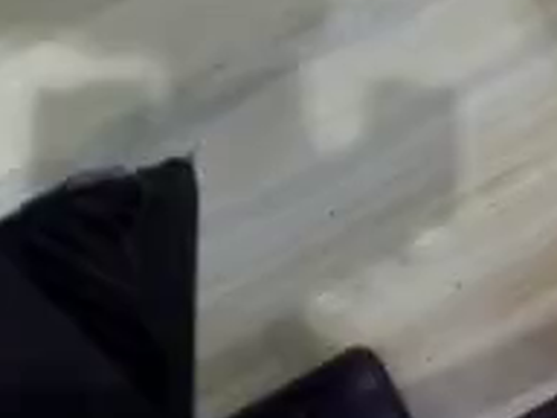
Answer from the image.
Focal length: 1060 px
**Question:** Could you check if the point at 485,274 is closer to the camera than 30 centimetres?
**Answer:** nope

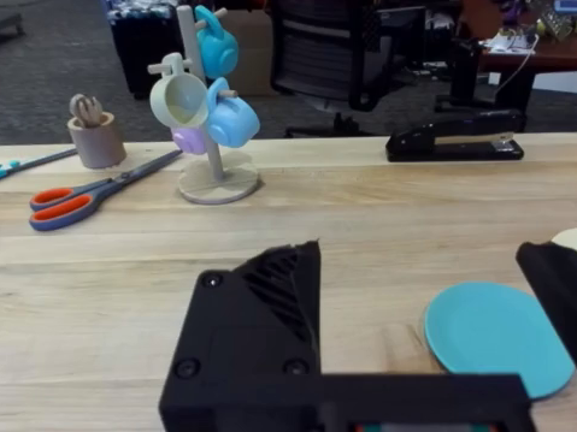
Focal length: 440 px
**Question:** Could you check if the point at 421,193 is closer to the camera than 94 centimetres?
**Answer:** yep

